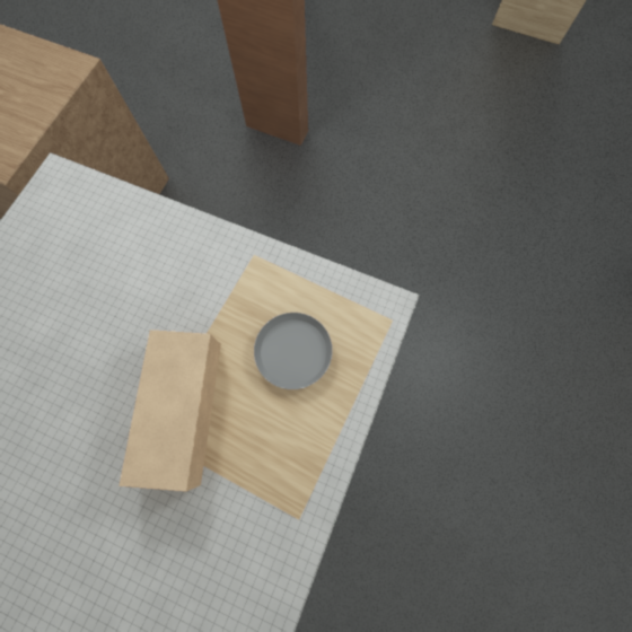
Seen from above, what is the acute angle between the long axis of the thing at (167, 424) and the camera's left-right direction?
86°
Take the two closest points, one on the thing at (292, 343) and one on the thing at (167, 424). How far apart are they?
6.5 cm
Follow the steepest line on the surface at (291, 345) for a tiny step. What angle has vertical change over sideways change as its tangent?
0°
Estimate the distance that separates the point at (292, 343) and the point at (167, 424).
24.8 cm
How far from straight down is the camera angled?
17°
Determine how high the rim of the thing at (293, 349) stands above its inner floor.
1.6 cm
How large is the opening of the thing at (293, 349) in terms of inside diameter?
13.8 cm
